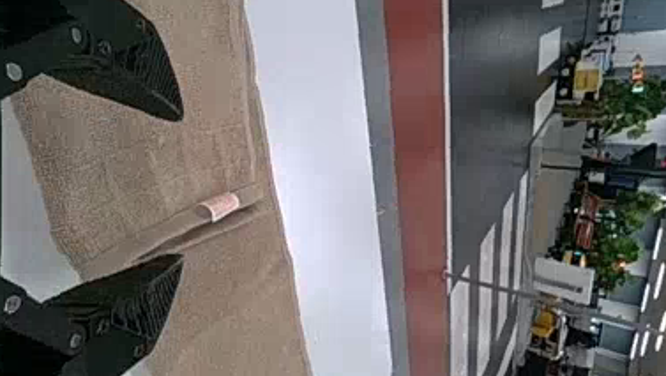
Out of the spot at <486, 339> and the spot at <428, 113>, which is closer in? Tell me briefly. Answer: I'd say the spot at <428, 113>.
Out of the spot at <620, 94> and the spot at <440, 248>, which is closer in? Tell me briefly. Answer: I'd say the spot at <440, 248>.
Out of the spot at <592, 103> and the spot at <347, 276>, which is closer in? Tell me briefly. Answer: I'd say the spot at <347, 276>.
Based on this photo, what's the distance between the spot at <428, 113> and the spot at <620, 94>? Round it. Tell me briefly. Answer: About 6.8 m apart.
How far does the camera sit from the spot at <612, 83>? Round it. Tell me briefly. Answer: About 7.7 m.
The spot at <347, 276> to the spot at <612, 83>, how far? Round it. Tell me briefly. Answer: Somewhere around 9.3 m.
